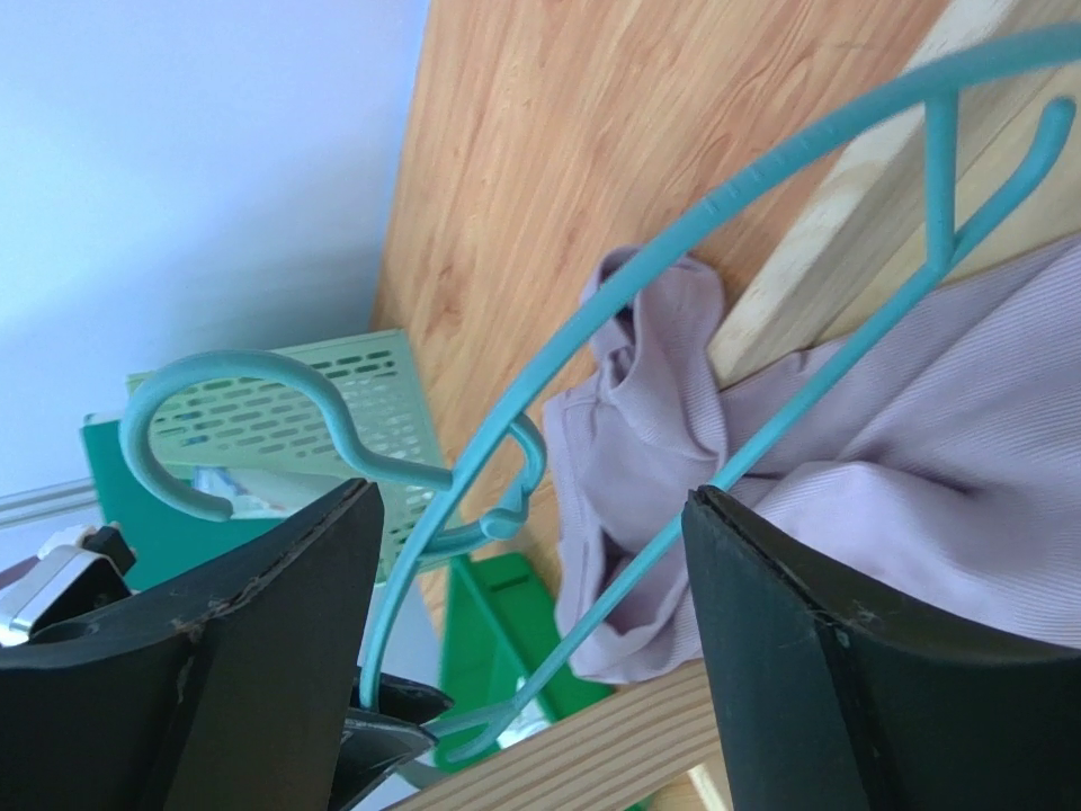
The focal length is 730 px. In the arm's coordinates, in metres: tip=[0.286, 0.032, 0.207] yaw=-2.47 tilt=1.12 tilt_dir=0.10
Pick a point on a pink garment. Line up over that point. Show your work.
Pink garment: pixel (1017, 469)
Where the gripper would land: (1023, 349)
Offset right in the picture: about 0.016 m
Offset up in the picture: about -0.031 m
Picture right, in the arm's axes = (cos(yaw), sin(yaw)) = (cos(-2.47), sin(-2.47)) = (-0.783, -0.622)
Picture up, in the arm's axes = (-sin(yaw), cos(yaw)) = (0.622, -0.783)
Move = offset right * picture right + offset up * picture up = 0.016 * (-0.783, -0.622) + (-0.031) * (0.622, -0.783) = (-0.032, 0.014) m
Goal = tip + move = (0.286, 0.032) + (-0.032, 0.014) = (0.254, 0.046) m
Length of the move = sqrt((-0.032)^2 + 0.014^2) = 0.035 m
Lined up already (within 0.02 m)? 0.035 >= 0.02, so no
